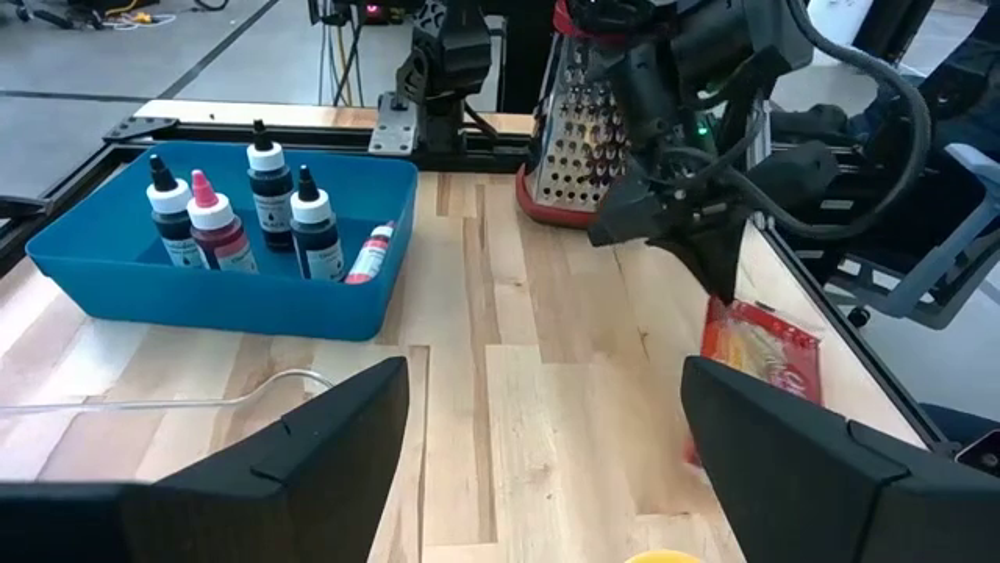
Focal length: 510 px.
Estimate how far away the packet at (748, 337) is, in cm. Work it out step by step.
Physical span ≈ 9.0 cm
Opposite edges: (707, 320), (819, 367)
Span in pixels = √((819 - 707)² + (367 - 320)²) = 121 px
Distance = focal length · physical span / span in pixels = 510 · 9.0 / 121 = 37.9 cm
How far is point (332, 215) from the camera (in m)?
0.381
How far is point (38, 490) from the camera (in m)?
0.034
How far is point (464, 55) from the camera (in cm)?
51.9
